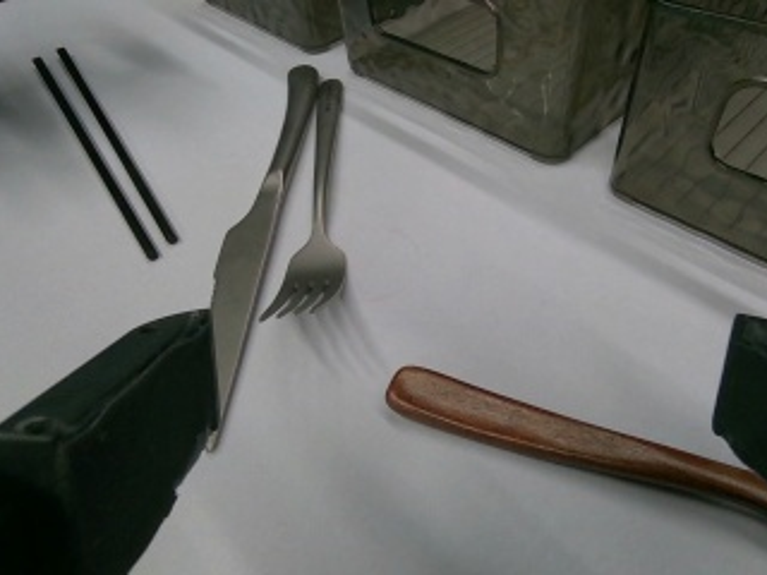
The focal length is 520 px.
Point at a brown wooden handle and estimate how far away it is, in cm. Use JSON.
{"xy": [432, 398], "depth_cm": 15.6}
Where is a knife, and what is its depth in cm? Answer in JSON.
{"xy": [245, 252], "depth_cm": 20.8}
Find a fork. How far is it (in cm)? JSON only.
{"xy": [315, 271], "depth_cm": 19.8}
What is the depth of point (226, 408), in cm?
16.6
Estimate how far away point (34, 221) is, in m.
0.24
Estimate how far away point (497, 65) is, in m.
0.22
